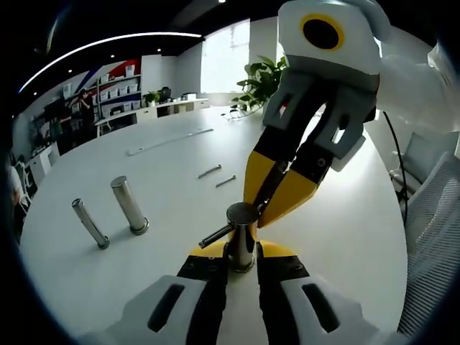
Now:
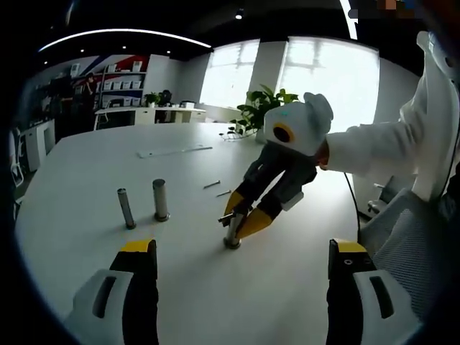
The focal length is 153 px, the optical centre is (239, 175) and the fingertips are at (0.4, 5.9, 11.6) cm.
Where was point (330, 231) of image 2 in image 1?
[368, 208]
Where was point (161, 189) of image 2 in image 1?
[123, 189]
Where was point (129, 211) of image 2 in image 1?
[94, 226]
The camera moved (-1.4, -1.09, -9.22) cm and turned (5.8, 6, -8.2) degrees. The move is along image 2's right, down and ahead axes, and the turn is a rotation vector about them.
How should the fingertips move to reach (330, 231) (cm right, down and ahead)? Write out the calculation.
Same point in image 1: (368, 208)
Lens distortion: too large to triangulate
Estimated depth ≈ 26.5 cm
Right of the camera ≈ 19.3 cm
Down from the camera ≈ 11.7 cm
From the fingertips = (right, down, depth) − fingertips = (19.3, 11.7, 26.5) − (0.4, 5.9, 11.6) = (18.9, 5.8, 14.9) cm
Between the fingers? no
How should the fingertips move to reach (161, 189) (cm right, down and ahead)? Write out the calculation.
Same point in image 1: (123, 189)
Lens distortion: too large to triangulate
Estimated depth ≈ 18.8 cm
Right of the camera ≈ -10.7 cm
Down from the camera ≈ 1.9 cm
From the fingertips = (right, down, depth) − fingertips = (-10.7, 1.9, 18.8) − (0.4, 5.9, 11.6) = (-11.1, -4.0, 7.2) cm
Between the fingers? no
